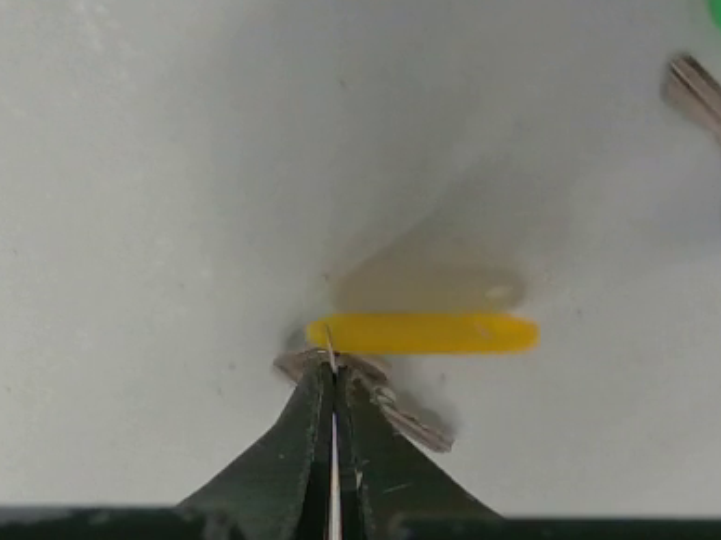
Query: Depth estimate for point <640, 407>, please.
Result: About 18 cm.
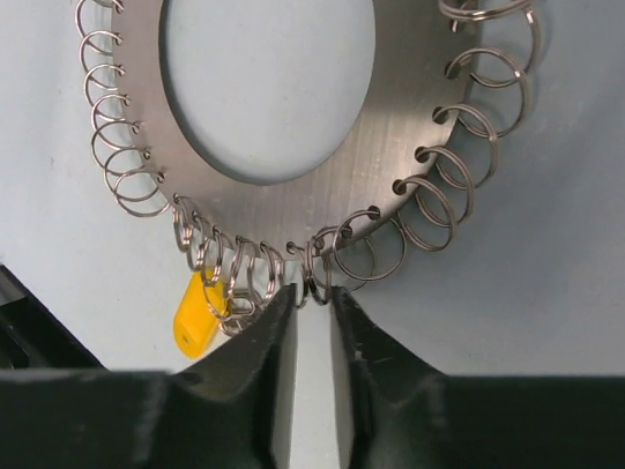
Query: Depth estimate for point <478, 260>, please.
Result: About 13 cm.
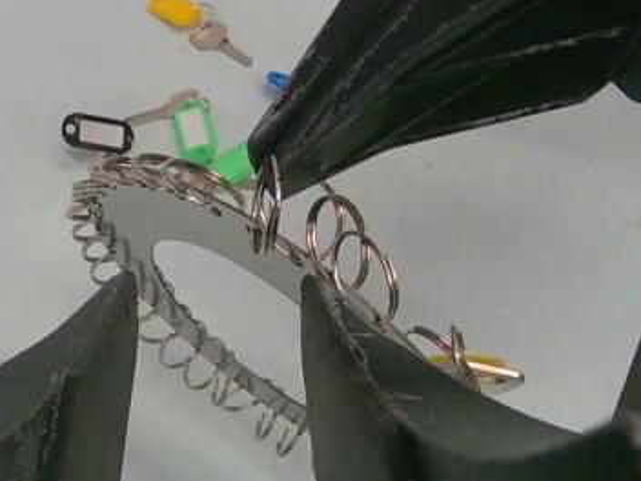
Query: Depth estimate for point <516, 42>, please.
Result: About 14 cm.
